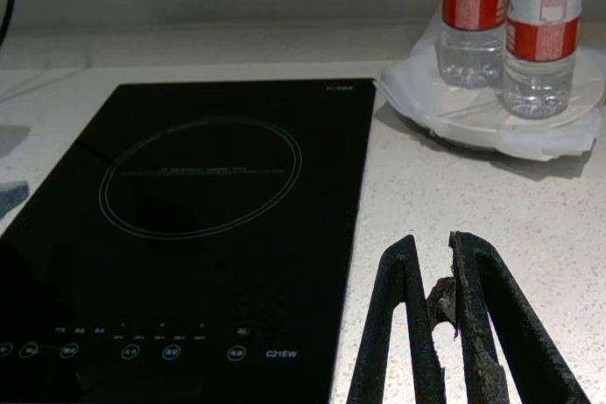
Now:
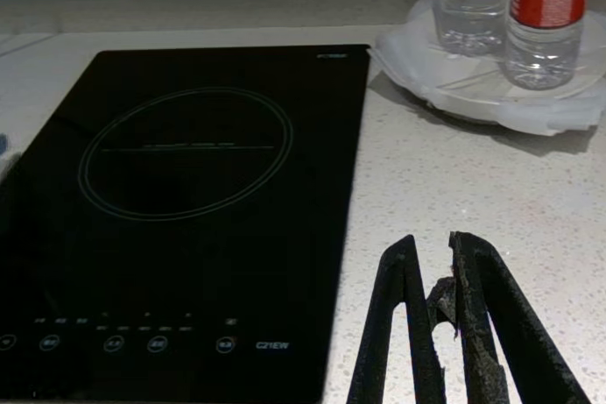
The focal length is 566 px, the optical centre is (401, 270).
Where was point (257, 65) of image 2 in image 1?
[269, 97]
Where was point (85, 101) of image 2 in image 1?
[106, 129]
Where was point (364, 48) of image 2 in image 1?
[370, 81]
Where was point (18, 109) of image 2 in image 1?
[45, 137]
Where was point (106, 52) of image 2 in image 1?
[125, 85]
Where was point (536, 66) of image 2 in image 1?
[532, 97]
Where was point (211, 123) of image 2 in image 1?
[225, 149]
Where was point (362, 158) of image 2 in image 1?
[368, 182]
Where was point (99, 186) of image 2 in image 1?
[118, 207]
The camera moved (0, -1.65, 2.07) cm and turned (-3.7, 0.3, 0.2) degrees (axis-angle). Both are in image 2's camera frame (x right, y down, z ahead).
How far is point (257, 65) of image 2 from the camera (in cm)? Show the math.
Same point in image 1: (269, 97)
Lens distortion: small
Without the rotation = (269, 97) rotated by (3.7, -0.3, -0.2) degrees = (262, 56)
Disparity in y = 56 − 65 = -9 px, too small to triangulate
Depth ≈ 59.2 cm
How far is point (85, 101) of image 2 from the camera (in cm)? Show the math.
Same point in image 1: (106, 129)
Lens distortion: small
Without the rotation = (106, 129) rotated by (3.7, -0.3, -0.2) degrees = (96, 90)
Disparity in x = 96 − 85 = 11 px
Pixels from centre = 96 − 401 = -305 px
Depth = (focal length × move right − pixels from centre × move ahead) ÷ disparity = (566 × 0 − (-305) × 2.07) ÷ 11 = (0 − (-631.35)) ÷ 11 = 631.35 ÷ 11 = 57.4 cm
